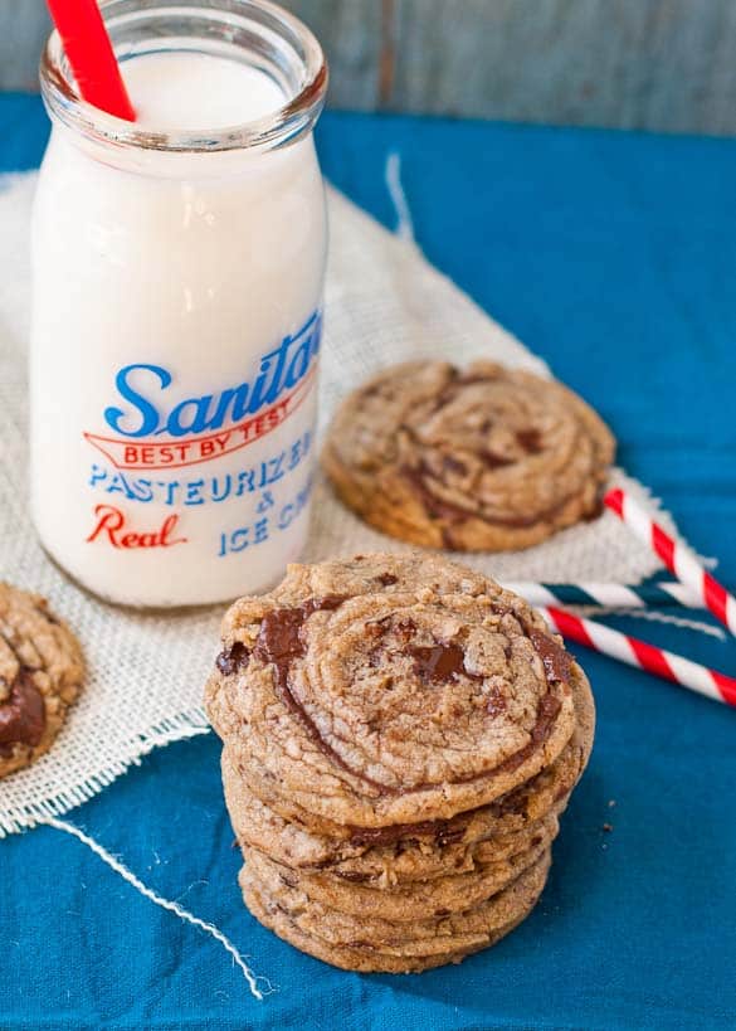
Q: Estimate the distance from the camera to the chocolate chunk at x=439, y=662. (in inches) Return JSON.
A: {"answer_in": 19.1}
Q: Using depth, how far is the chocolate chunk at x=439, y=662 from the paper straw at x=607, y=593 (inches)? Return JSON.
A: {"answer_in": 3.8}
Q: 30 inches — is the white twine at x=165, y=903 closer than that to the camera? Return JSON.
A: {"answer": true}
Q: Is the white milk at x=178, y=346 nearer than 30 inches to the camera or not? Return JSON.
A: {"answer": true}
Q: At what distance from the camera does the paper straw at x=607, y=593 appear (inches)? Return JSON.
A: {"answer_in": 22.4}
